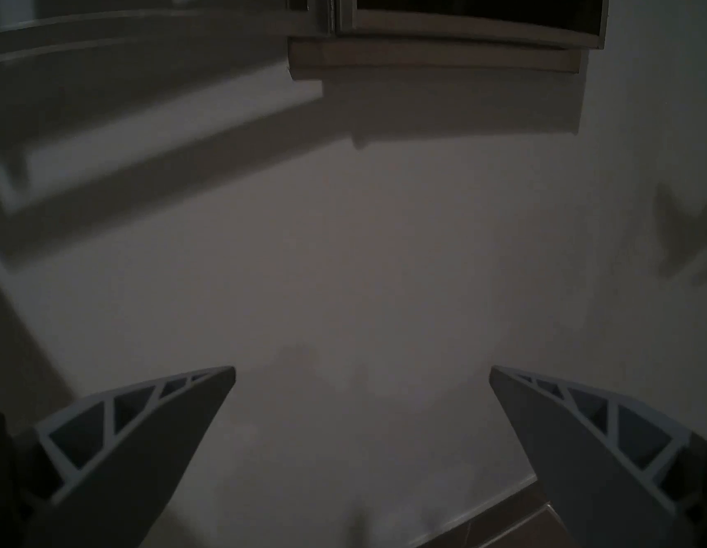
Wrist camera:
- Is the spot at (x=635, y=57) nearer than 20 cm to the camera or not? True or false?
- False.
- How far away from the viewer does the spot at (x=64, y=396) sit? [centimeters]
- Approximately 34.6 cm.
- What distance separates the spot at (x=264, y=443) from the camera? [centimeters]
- Approximately 47.4 cm.
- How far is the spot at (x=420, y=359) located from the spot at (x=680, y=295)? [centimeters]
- Approximately 45.4 cm.
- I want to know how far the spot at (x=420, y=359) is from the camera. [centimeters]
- Approximately 52.4 cm.
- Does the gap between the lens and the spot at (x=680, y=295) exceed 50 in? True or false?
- False.
